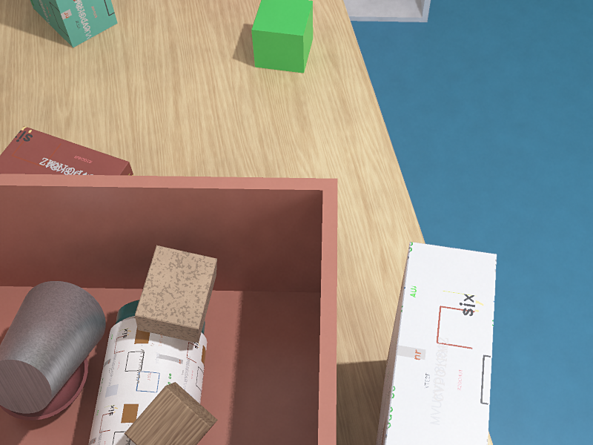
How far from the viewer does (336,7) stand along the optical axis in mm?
942

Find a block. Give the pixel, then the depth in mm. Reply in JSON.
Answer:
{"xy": [171, 420], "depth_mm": 519}

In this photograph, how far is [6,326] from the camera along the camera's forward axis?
70.2cm

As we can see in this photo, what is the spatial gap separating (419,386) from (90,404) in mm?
336

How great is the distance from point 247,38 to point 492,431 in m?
0.866

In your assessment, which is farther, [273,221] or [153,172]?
[153,172]

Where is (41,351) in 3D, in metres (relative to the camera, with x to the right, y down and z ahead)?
(-0.194, 0.098, 0.566)

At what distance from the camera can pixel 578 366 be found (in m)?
1.431

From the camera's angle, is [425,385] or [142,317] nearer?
[425,385]

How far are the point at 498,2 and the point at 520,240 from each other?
2.500 ft

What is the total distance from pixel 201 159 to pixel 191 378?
28.6 centimetres

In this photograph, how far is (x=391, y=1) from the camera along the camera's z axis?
6.565ft

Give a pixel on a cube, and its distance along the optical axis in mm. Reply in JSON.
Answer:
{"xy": [282, 35], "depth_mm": 836}

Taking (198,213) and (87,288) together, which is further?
(87,288)

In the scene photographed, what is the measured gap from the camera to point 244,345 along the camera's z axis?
68.5 centimetres

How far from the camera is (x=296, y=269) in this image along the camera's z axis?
0.678 m

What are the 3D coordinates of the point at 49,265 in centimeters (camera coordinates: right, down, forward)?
(-22.9, 4.0, 68.9)

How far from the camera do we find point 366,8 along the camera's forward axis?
198.7cm

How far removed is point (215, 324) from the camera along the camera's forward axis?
0.698 m
